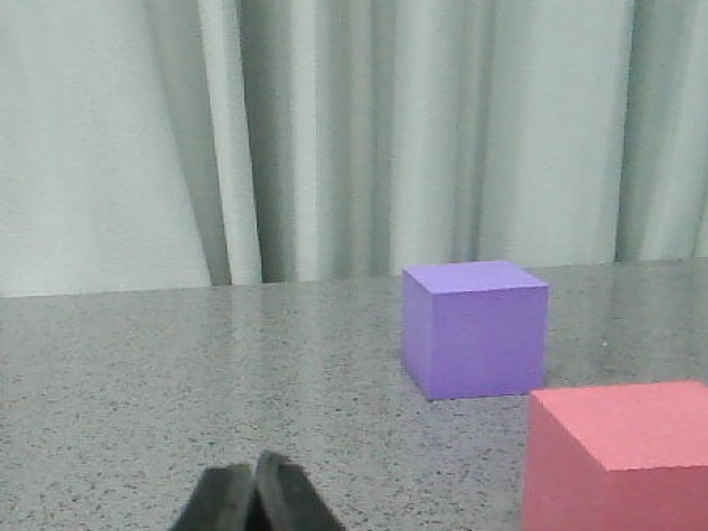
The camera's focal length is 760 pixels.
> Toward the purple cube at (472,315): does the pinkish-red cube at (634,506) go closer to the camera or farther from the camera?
farther
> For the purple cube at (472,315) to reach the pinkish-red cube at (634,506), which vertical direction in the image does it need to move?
down
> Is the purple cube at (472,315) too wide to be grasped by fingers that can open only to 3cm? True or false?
true
